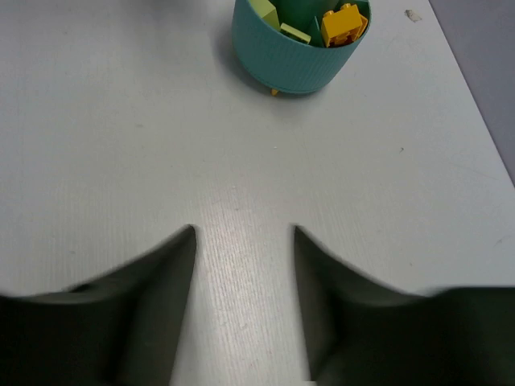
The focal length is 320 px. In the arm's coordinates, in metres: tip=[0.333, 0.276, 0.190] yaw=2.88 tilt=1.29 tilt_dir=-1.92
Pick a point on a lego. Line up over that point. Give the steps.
Lego: pixel (292, 32)
Spot straight below the gripper: (202, 279)
Error right in the picture ≈ 0.058 m
Error up in the picture ≈ 0.223 m
Picture right, in the arm's axes = (cos(yaw), sin(yaw)) = (cos(2.88), sin(2.88)) = (-0.966, 0.259)
Picture up, in the arm's axes = (-sin(yaw), cos(yaw)) = (-0.259, -0.966)
Move = error right × picture right + error up × picture up = 0.058 × (-0.966, 0.259) + 0.223 × (-0.259, -0.966) = (-0.114, -0.200) m
New position = tip + move = (0.333, 0.276) + (-0.114, -0.200) = (0.219, 0.076) m
Length of the move = √((-0.114)² + (-0.200)²) = 0.230 m
Lined up already (within 0.02 m)? 0.230 ≥ 0.02, so no
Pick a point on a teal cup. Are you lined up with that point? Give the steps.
Teal cup: pixel (290, 66)
Spot straight below the gripper: (202, 279)
Error right in the picture ≈ 0.070 m
Error up in the picture ≈ 0.215 m
Picture right, in the arm's axes = (cos(yaw), sin(yaw)) = (cos(2.88), sin(2.88)) = (-0.966, 0.259)
Picture up, in the arm's axes = (-sin(yaw), cos(yaw)) = (-0.259, -0.966)
Move = error right × picture right + error up × picture up = 0.070 × (-0.966, 0.259) + 0.215 × (-0.259, -0.966) = (-0.123, -0.190) m
New position = tip + move = (0.333, 0.276) + (-0.123, -0.190) = (0.210, 0.086) m
Length of the move = √((-0.123)² + (-0.190)²) = 0.226 m
Lined up (within 0.02 m)? 0.226 ≥ 0.02, so no
